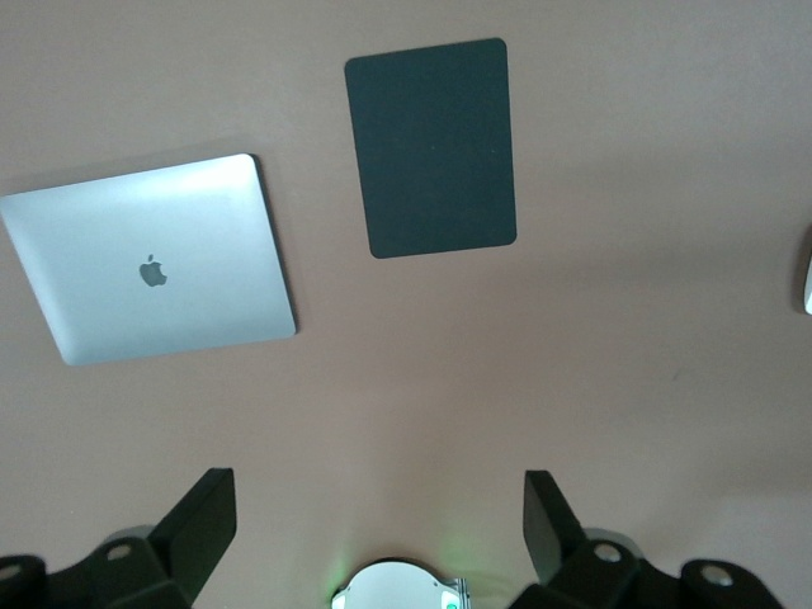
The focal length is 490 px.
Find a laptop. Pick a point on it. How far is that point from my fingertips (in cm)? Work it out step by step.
Where the fingertips would meet: at (379, 495), depth ≈ 16.4 cm
Laptop: at (147, 263), depth ≈ 56.7 cm
Forward = object depth - fingertip depth = 56.7 - 16.4 = 40.3 cm
Right of the fingertips ≈ -29.4 cm
Down from the fingertips ≈ -11.6 cm
Total distance = √(forward² + right² + down²) = √(40.3² + (-29.4)² + (-11.6)²) = 51.2 cm
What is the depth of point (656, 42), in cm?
48.0
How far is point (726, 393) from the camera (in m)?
0.600
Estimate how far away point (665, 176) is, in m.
0.521
